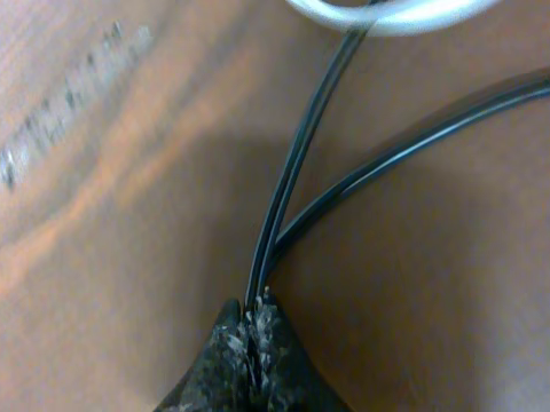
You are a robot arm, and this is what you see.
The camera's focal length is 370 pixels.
<question>How far does point x=52, y=302 lie from the point of view of this shot?</question>
<answer>12.0 centimeters</answer>
<question>Camera distance of point x=285, y=234?</question>
<answer>9.9 centimeters</answer>
<question>distance from camera to point x=301, y=201?</question>
<answer>9.9 centimeters</answer>
<question>In this picture, how far from the camera is point x=332, y=189?</question>
<answer>9.7 centimeters</answer>
